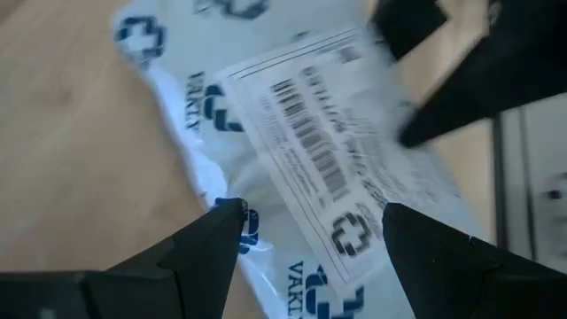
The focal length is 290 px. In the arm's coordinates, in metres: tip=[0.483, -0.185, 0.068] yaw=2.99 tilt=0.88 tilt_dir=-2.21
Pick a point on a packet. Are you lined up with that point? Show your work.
Packet: at (309, 151)
Going straight down, the gripper lands at: (295, 218)
Gap right in the picture ≈ 0.004 m
Gap up in the picture ≈ 0.029 m
Picture right, in the arm's axes = (cos(yaw), sin(yaw)) = (cos(2.99), sin(2.99)) = (-0.989, 0.151)
Picture up, in the arm's axes = (-sin(yaw), cos(yaw)) = (-0.151, -0.989)
Move = gap right × picture right + gap up × picture up = 0.004 × (-0.989, 0.151) + 0.029 × (-0.151, -0.989) = (-0.008, -0.028) m
Goal = tip + move = (0.483, -0.185) + (-0.008, -0.028) = (0.475, -0.213) m
Distance to move = √((-0.008)² + (-0.028)²) = 0.029 m
Lined up (within 0.02 m)? 0.029 ≥ 0.02, so no
